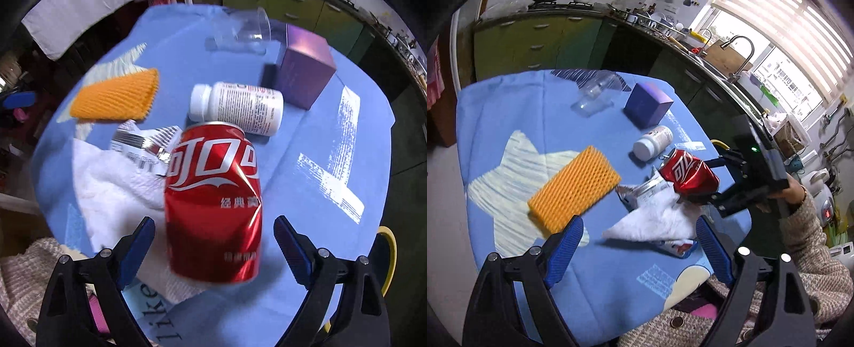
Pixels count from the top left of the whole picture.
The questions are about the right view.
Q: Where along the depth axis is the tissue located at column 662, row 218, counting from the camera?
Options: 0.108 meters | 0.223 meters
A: 0.223 meters
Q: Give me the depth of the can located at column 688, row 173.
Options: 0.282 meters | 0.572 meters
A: 0.282 meters
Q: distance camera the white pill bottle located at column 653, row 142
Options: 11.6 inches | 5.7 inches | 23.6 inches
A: 11.6 inches
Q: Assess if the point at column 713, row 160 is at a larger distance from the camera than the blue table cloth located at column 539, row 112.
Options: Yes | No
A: Yes
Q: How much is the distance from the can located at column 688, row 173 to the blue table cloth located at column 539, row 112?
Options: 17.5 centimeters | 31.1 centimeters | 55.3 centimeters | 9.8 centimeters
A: 31.1 centimeters
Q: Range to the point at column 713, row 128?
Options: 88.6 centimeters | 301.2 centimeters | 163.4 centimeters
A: 88.6 centimeters
